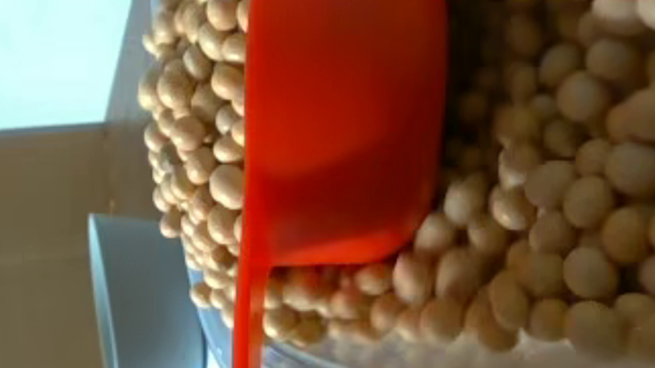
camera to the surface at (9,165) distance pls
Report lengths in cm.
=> ~107.4 cm
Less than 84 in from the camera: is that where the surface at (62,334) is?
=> Yep
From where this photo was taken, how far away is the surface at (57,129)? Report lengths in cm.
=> ~111.5 cm
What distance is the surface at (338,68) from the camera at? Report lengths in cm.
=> ~10.3 cm
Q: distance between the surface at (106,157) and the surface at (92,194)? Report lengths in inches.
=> ~2.8 in
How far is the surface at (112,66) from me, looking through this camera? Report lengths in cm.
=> ~86.8 cm
